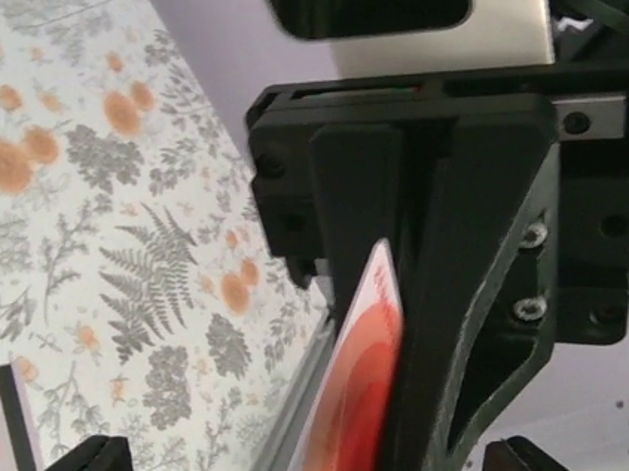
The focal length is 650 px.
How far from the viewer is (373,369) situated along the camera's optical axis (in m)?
0.10

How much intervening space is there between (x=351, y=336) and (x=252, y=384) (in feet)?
1.72

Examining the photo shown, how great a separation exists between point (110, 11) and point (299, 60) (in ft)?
0.67

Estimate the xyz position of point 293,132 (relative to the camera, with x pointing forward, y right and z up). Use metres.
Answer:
(0.150, -0.005, 0.024)

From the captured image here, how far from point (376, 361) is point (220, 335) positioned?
1.622 ft

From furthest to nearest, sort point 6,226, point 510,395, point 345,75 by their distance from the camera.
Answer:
point 6,226, point 345,75, point 510,395

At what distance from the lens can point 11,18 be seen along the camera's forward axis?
488 millimetres

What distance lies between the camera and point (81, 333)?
445 mm

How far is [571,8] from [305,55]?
0.52 meters

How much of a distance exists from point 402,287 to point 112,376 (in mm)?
384

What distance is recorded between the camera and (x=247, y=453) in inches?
21.91

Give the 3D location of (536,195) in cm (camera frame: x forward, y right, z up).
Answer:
(12.5, 4.3, 0.8)

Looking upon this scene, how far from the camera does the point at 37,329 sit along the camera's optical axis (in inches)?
16.40

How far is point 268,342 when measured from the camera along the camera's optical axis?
2.105 ft

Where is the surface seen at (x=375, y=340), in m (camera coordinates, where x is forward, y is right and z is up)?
(0.097, 0.009, -0.016)

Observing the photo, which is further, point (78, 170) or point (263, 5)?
point (263, 5)

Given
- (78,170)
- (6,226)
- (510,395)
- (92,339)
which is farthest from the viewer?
(78,170)

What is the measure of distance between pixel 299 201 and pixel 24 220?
332 mm

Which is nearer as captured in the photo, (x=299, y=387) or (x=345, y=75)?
(x=345, y=75)

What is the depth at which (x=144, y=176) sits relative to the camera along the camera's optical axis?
56.2 cm

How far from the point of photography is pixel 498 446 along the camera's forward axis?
0.287 ft

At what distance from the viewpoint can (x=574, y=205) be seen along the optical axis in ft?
0.50

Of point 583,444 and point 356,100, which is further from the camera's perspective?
point 583,444
